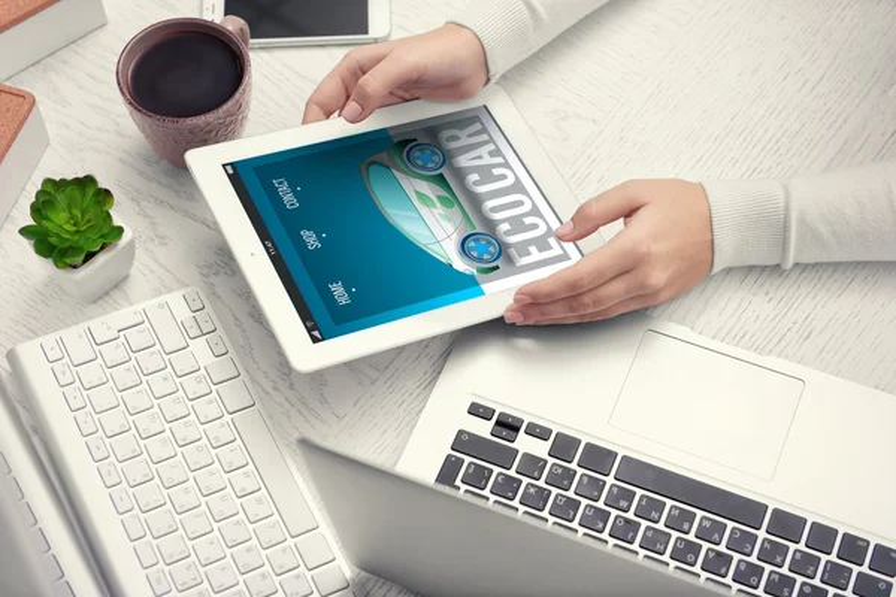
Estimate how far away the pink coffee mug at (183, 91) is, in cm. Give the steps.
Opposite edges: (183, 17), (183, 167)
Real size ≈ 11.8 cm
Size in the image = 167 − 17 = 150 px
Focal length ≈ 910 px
Depth = focal length × real size ÷ size in the image = 910 × 11.8 ÷ 150 = 71.6 cm
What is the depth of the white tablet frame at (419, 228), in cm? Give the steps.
Opposite edges: (240, 271), (563, 179)
Real size ≈ 25.6 cm
Size in the image = √((563 − 240)² + (271 − 179)²) = 336 px
Depth = focal length × real size ÷ size in the image = 910 × 25.6 ÷ 336 = 69.3 cm
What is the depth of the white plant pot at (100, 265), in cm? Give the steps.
Opposite edges: (64, 293), (132, 233)
Real size ≈ 6.9 cm
Size in the image = √((132 − 64)² + (293 − 233)²) = 91 px
Depth = focal length × real size ÷ size in the image = 910 × 6.9 ÷ 91 = 69.0 cm
